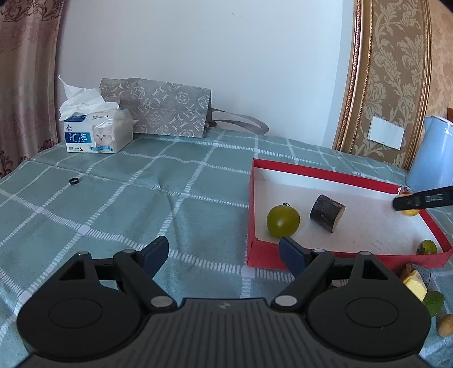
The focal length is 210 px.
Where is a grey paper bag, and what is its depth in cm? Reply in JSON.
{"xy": [167, 108], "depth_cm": 45.3}
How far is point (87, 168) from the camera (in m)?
0.308
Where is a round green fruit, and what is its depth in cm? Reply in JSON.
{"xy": [283, 221], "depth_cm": 20.5}
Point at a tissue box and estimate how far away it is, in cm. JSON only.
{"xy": [96, 133], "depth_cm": 34.1}
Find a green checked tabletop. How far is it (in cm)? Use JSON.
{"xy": [127, 198], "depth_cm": 25.2}
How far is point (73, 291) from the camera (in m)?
0.054
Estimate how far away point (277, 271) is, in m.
0.182
